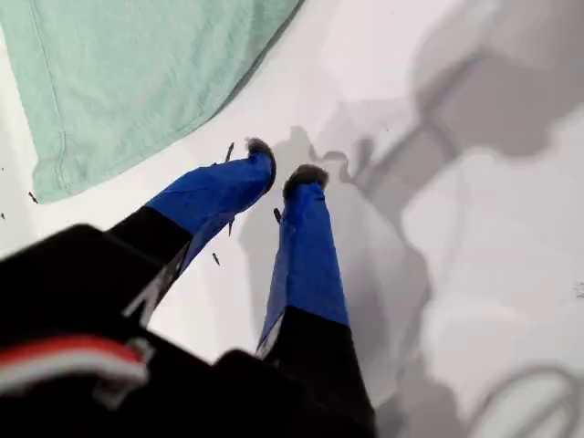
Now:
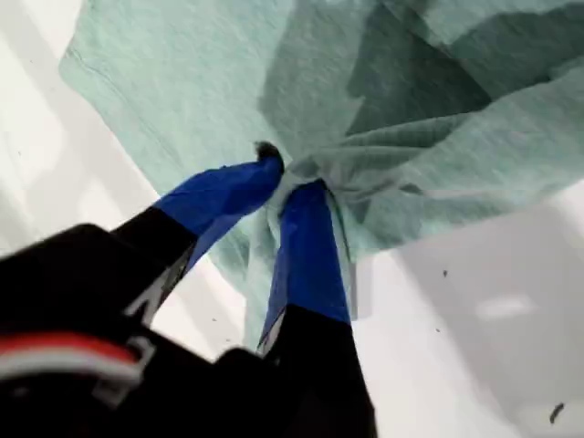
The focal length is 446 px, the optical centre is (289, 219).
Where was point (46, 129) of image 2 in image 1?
out of view
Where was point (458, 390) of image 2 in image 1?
[167, 171]
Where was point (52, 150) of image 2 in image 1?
out of view
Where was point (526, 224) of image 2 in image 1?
out of view
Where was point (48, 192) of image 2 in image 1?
out of view
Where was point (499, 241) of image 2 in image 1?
out of view
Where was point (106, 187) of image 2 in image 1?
out of view
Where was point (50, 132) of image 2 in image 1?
out of view
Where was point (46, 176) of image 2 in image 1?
out of view
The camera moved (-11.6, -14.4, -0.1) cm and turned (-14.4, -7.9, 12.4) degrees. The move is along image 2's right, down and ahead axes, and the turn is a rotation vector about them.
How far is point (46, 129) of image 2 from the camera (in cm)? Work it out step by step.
Same point in image 1: out of view, so can't triangulate
Depth by eye: about 32.2 cm
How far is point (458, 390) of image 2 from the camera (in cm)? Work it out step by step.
Same point in image 1: (167, 171)
Lens distortion: small
Without the rotation = (167, 171) rotated by (14.4, 7.9, -12.4) degrees = (206, 78)
Parallax in y = 78 - 390 = -312 px
Pixels from centre = 78 - 219 = -141 px
Depth = (focal length * move down - pixels from centre * move ahead) / parallax = (446 * (-14.4) - (-141) * (-0.1)) / (-312) = (-6422.4 - 14.1) / (-312) = -6436.5 / (-312) = 20.6 cm
